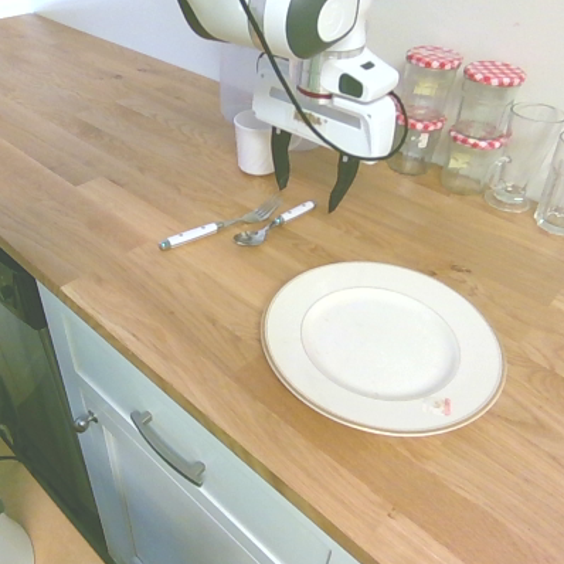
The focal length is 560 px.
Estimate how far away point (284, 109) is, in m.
0.721
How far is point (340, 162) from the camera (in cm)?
70.7
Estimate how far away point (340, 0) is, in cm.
53.7
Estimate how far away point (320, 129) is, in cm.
69.6
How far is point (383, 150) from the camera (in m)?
0.663
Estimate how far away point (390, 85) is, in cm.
63.0
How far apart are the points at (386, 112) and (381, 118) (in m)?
0.010
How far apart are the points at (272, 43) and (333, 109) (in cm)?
15.1
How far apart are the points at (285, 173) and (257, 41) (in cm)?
25.2
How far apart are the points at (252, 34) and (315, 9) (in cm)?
6.9
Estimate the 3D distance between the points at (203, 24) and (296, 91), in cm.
15.5
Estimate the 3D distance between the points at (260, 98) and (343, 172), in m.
0.150
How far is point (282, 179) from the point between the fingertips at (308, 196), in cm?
4.4
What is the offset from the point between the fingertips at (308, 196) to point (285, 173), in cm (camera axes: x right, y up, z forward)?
-3.2, 3.3, 0.5
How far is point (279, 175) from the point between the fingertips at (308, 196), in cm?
5.0
